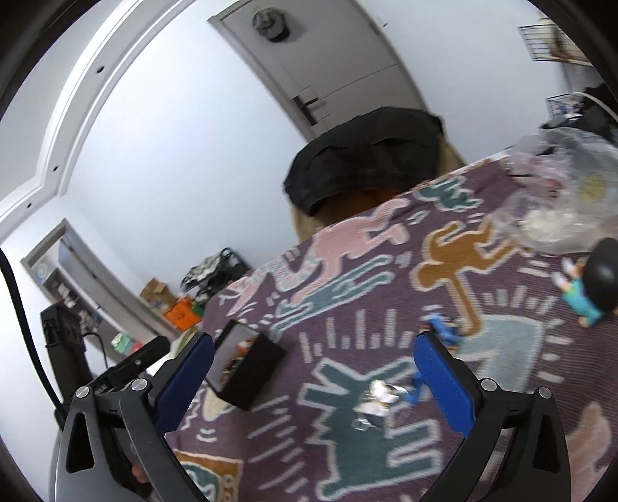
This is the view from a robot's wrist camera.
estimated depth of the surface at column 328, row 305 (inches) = 14.6
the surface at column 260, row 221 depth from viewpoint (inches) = 72.7
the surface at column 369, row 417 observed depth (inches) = 8.1
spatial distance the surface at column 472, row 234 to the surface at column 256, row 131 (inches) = 61.7
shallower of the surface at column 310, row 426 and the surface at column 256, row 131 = surface at column 310, row 426
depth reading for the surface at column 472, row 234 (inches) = 11.3
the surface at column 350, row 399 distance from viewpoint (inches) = 9.3
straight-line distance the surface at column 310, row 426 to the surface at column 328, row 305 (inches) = 7.4
